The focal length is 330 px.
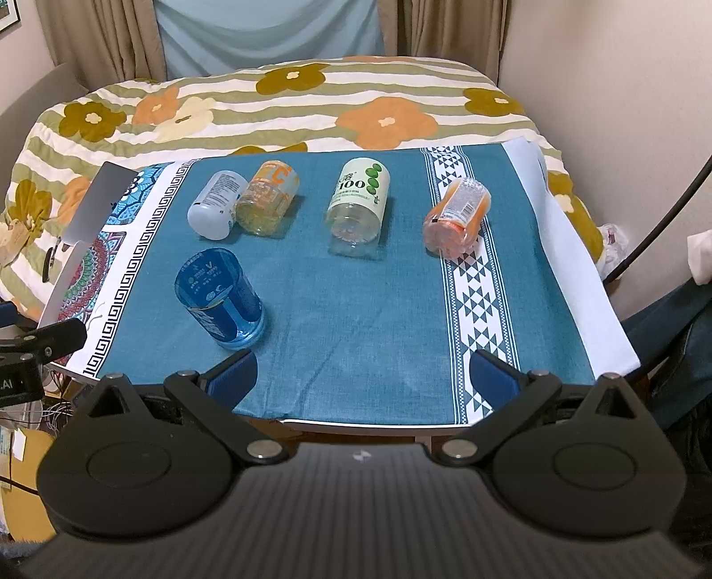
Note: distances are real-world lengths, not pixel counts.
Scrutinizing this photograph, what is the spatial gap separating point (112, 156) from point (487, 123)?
1242 mm

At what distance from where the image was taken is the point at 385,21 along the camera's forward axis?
1.176m

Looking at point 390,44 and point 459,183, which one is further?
point 390,44

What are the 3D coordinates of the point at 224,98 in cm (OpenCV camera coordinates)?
(-48.6, -62.7, 99.4)

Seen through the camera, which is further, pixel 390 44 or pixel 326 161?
pixel 390 44

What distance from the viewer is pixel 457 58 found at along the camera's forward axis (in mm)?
1279

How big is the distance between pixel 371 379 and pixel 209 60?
176.1 cm

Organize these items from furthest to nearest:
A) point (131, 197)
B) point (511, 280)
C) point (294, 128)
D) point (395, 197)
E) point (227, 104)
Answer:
point (227, 104) > point (294, 128) > point (131, 197) > point (395, 197) > point (511, 280)

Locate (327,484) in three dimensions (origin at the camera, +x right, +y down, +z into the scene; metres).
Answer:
(-0.006, 0.035, 0.047)

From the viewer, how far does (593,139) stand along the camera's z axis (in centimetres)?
73.3

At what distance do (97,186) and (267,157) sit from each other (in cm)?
54.1

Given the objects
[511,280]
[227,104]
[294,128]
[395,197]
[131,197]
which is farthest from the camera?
[227,104]

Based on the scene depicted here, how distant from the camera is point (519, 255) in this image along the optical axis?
0.367m

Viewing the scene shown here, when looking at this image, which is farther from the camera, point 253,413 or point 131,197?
point 131,197

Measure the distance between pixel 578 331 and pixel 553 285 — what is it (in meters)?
0.081

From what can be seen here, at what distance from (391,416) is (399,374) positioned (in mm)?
41

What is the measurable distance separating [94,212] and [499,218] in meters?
0.853

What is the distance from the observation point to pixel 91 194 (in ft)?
1.995

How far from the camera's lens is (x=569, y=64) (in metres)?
0.731

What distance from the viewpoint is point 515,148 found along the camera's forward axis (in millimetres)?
481

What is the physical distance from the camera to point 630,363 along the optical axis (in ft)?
0.699

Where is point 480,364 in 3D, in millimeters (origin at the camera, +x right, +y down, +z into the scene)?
(47, 36, 122)

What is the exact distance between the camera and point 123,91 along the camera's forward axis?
1.080 meters
